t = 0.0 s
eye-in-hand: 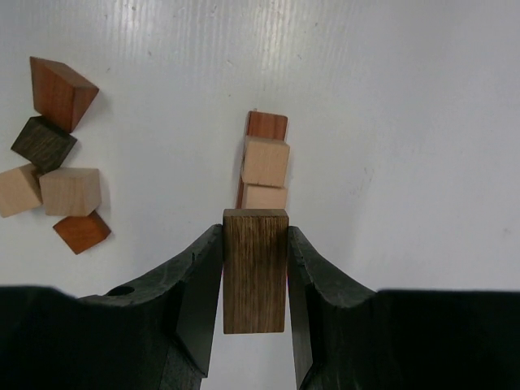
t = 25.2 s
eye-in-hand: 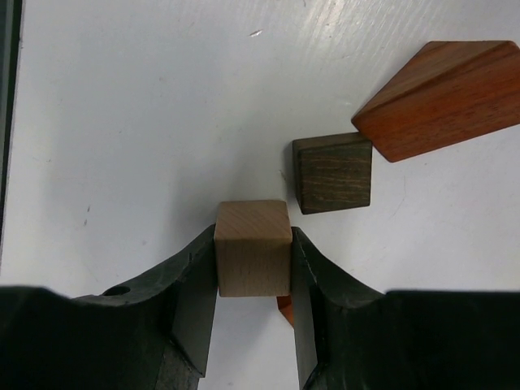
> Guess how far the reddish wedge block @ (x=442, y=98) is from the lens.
10.6 centimeters
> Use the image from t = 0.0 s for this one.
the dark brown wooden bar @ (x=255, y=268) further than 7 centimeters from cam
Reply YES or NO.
YES
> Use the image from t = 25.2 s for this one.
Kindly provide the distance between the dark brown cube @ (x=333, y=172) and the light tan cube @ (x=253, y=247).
4.4 centimeters
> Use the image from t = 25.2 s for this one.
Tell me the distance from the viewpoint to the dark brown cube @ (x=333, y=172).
12.9 centimeters
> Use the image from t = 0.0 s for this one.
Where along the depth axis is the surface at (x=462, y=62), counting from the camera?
26.3 centimeters
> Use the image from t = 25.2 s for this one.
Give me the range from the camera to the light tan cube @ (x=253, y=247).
12.4 centimeters
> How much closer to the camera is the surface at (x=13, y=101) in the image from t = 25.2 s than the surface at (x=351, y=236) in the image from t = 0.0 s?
17.9 centimeters
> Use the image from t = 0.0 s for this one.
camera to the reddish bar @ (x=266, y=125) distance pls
24.6 centimeters
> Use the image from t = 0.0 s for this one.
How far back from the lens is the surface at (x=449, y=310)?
3.2 centimeters
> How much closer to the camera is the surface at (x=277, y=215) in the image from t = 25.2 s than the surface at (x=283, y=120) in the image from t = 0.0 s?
11.3 centimeters
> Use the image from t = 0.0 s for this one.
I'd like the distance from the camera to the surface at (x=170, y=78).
23.9 centimeters
